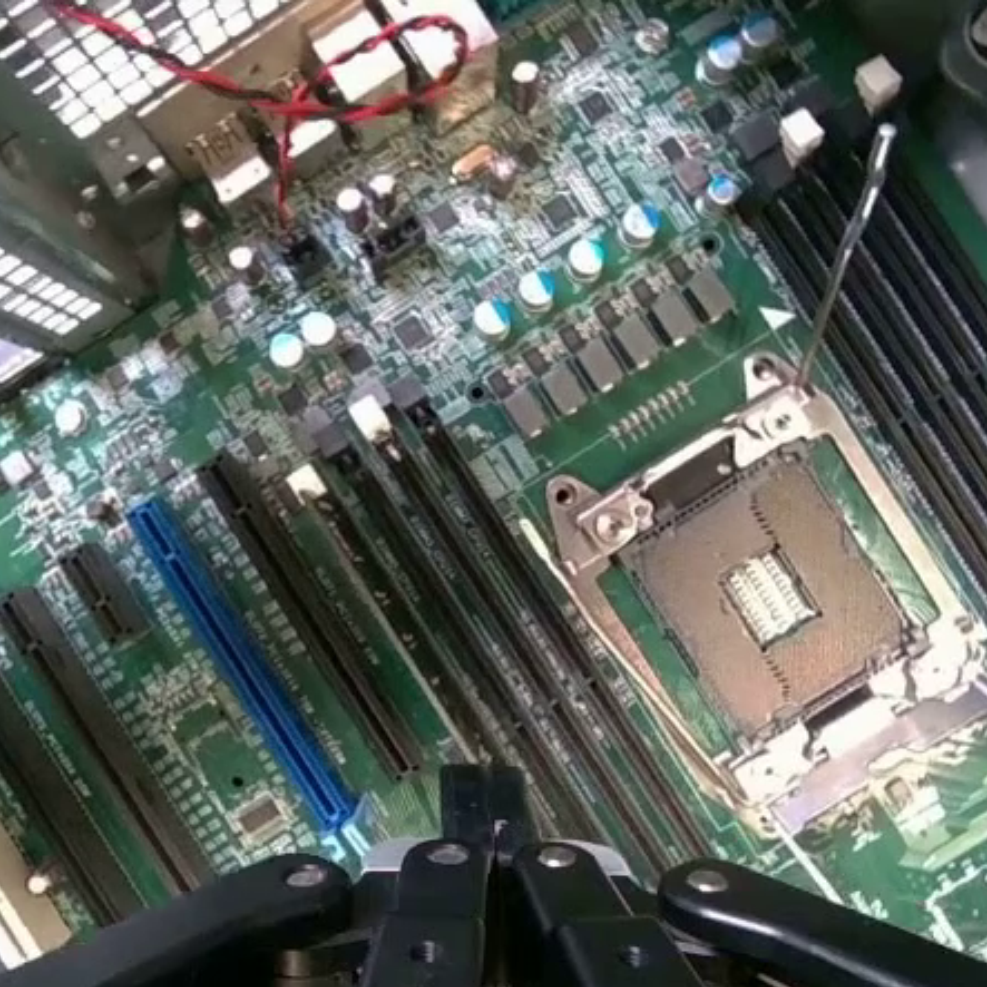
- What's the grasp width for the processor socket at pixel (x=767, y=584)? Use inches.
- 3.0 inches
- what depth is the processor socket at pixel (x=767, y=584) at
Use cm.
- Depth: 21.1 centimetres.
